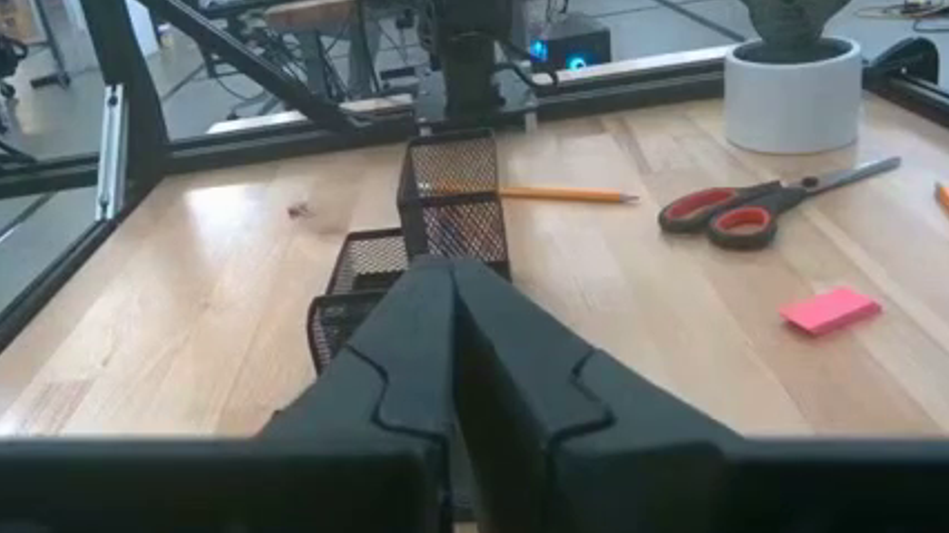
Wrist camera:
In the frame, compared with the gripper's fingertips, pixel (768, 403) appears lower.
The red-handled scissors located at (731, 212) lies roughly 436 mm from the fingertips.
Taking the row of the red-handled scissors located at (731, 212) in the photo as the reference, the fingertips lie below it.
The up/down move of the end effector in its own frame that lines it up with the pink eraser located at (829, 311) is 140 mm down.
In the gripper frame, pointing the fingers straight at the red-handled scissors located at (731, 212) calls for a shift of 221 mm to the right and 135 mm down.
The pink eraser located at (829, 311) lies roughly 350 mm from the fingertips.
